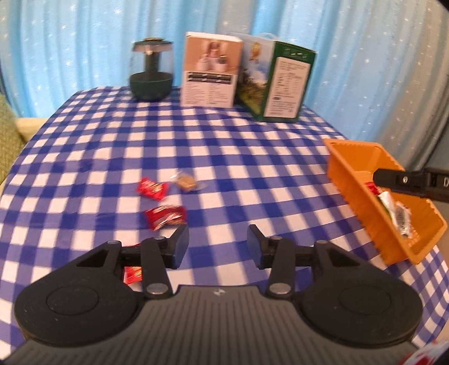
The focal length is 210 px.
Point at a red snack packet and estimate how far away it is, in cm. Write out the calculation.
Location: (147, 188)
Edge pixels: (149, 197), (154, 181)
Size in pixels = sqrt((154 - 149)**2 + (197 - 181)**2) = 17 px
Actual size ~ 2.3 cm
Depth = focal length * actual size / size in pixels = 210 * 2.3 / 17 = 28.4 cm
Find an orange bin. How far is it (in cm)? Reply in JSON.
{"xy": [350, 154], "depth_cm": 36.9}
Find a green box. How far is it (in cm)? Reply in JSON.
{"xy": [275, 69], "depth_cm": 40.6}
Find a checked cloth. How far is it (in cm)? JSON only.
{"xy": [70, 196], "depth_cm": 24.3}
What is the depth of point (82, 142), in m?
0.332
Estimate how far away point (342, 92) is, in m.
0.746
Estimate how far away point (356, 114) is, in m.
0.781
